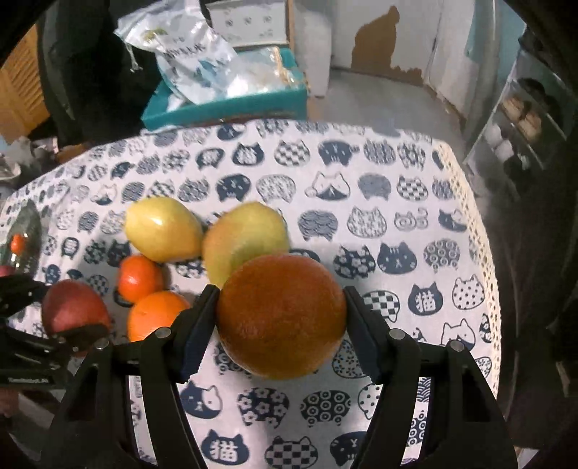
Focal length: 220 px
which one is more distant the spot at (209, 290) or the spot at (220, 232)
The spot at (220, 232).
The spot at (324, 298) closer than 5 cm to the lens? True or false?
False.
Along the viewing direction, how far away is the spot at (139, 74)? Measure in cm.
39.0 cm.
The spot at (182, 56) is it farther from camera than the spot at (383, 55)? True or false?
False.
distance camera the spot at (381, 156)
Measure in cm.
23.9 cm.
